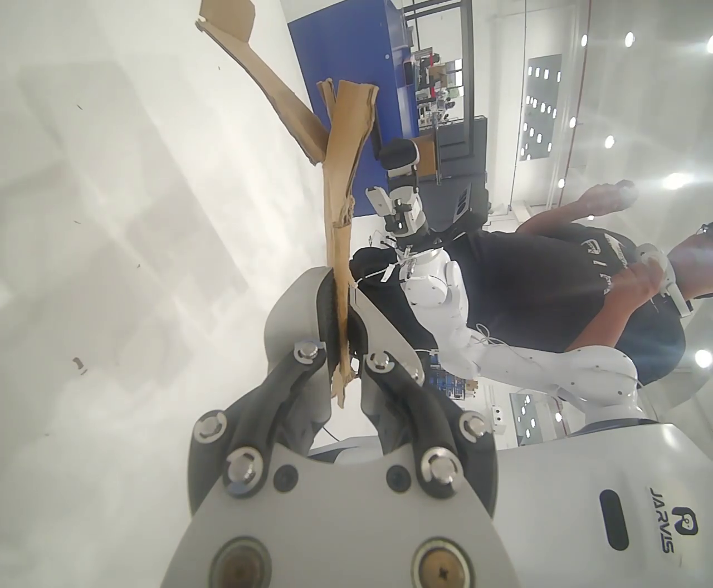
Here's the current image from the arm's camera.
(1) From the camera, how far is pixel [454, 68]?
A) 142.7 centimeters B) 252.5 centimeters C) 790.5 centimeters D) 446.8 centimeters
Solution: D
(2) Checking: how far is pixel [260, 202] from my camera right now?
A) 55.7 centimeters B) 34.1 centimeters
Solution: B
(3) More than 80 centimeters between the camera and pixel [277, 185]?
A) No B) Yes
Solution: A
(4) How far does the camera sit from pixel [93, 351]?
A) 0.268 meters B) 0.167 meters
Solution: B
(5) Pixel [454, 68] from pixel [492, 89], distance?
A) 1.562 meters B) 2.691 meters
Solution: A
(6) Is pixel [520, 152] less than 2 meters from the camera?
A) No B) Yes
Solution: A
